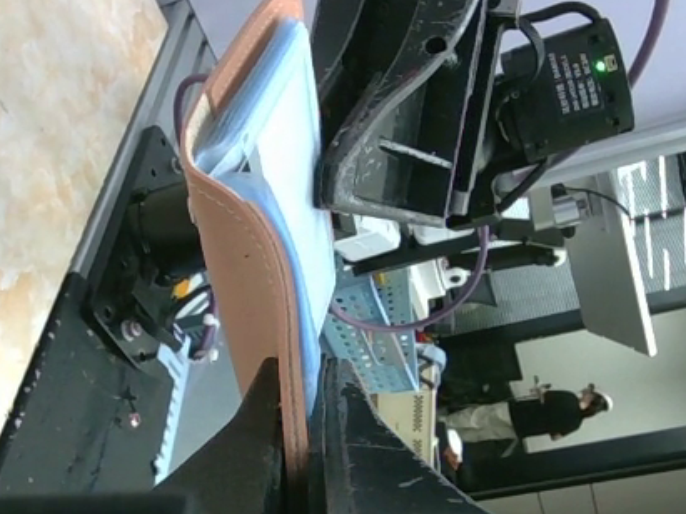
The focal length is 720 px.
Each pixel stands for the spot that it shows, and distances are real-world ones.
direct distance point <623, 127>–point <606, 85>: 2 cm
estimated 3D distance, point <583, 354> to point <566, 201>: 380 cm
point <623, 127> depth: 35 cm
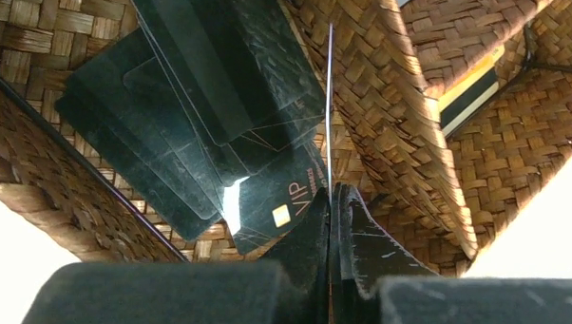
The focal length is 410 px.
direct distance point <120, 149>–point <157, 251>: 4 cm
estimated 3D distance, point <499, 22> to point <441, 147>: 6 cm
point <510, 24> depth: 15 cm
